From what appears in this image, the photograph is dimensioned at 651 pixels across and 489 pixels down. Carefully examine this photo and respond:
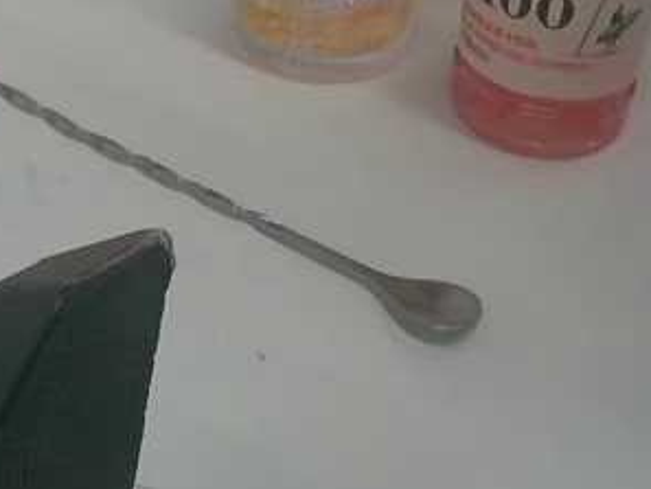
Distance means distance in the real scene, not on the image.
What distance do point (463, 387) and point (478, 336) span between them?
17 mm

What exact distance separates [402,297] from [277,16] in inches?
4.62

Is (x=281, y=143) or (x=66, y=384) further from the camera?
(x=281, y=143)

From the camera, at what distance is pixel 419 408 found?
215mm

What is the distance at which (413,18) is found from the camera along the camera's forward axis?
325 mm

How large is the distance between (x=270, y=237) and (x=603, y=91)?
11.2 cm

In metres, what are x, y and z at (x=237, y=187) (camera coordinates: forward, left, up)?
(0.273, 0.027, 0.018)

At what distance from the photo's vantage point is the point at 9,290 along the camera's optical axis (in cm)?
7.9

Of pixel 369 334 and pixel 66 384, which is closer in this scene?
pixel 66 384

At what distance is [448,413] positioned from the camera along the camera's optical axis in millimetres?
214

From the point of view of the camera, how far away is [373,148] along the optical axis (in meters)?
0.288

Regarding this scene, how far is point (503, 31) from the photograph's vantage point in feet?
0.853

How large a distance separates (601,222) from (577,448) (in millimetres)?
81

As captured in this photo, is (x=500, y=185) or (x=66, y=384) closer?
(x=66, y=384)

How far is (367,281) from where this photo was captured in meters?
0.242

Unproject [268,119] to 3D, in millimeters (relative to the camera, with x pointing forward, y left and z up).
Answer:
(299, 19, 43)

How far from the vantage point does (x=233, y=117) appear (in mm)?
300

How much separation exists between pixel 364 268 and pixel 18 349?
17.8cm

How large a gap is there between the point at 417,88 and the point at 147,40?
0.347ft

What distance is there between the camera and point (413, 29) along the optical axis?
0.330m

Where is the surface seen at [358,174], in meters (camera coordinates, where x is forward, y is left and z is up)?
(0.279, -0.011, 0.023)
